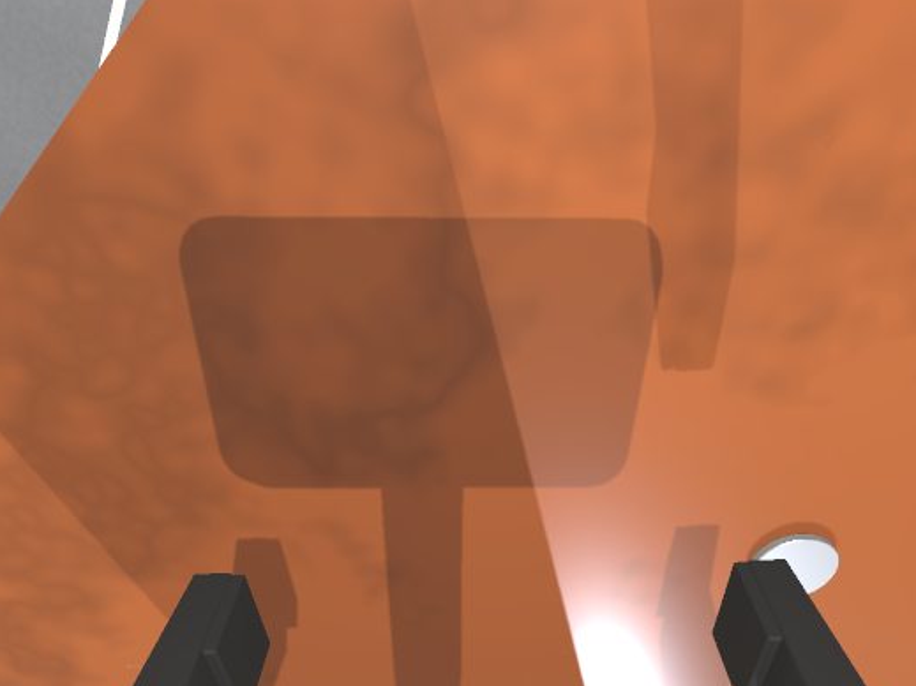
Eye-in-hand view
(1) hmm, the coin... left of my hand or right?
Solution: Right.
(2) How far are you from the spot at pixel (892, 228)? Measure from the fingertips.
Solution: 91 mm.
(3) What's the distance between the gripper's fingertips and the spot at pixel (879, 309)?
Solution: 85 mm.
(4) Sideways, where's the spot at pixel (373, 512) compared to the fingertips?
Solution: 24 mm to the left.
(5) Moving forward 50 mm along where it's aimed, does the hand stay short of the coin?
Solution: No.
